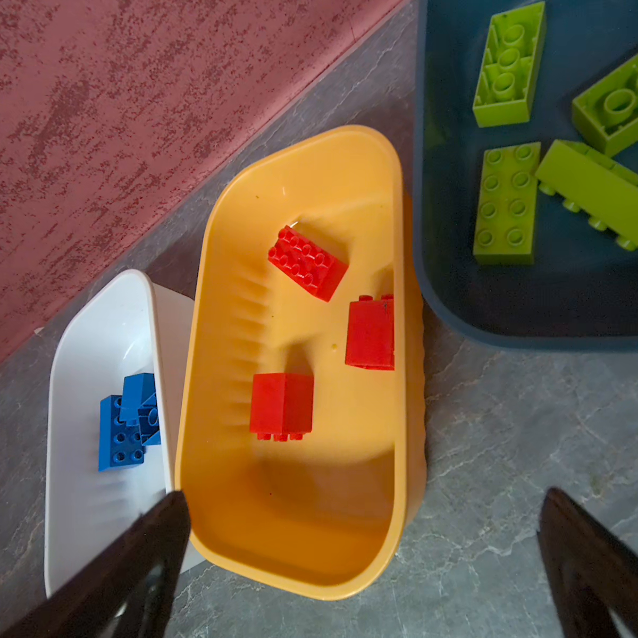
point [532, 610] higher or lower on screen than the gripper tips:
lower
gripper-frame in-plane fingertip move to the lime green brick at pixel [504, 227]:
3.4 in right, 1.4 in up
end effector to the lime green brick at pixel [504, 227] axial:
5.6 in
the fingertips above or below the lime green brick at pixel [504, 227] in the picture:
below
